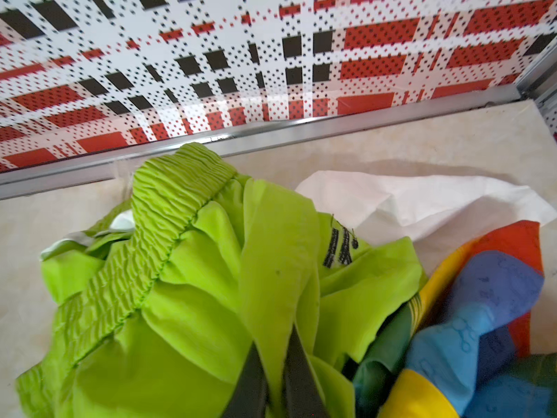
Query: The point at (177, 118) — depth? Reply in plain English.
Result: Seen from the camera, the point at (177, 118) lies at a depth of 30.8 cm.
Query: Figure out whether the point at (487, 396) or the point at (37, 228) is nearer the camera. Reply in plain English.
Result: Of the point at (37, 228) and the point at (487, 396), the one in front from the camera's view is the point at (487, 396).
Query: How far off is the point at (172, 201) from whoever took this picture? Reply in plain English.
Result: The camera sees the point at (172, 201) at a depth of 15.7 cm.
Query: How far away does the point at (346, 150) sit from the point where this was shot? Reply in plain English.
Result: In this image, the depth of the point at (346, 150) is roughly 26.6 cm.
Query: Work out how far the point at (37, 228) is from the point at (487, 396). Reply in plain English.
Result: The distance of the point at (37, 228) from the point at (487, 396) is about 45.9 cm.
